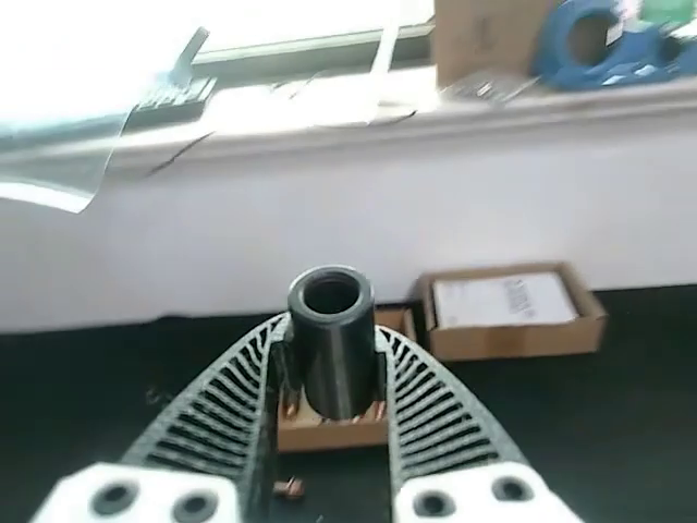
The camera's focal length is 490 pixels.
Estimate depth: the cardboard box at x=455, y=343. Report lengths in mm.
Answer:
Approximately 547mm
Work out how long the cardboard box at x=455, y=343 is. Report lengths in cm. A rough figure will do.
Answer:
Approximately 18cm
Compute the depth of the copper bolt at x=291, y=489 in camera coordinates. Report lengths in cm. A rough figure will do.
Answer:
Approximately 45cm
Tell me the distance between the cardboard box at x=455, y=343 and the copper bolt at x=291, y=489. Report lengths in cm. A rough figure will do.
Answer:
Approximately 23cm
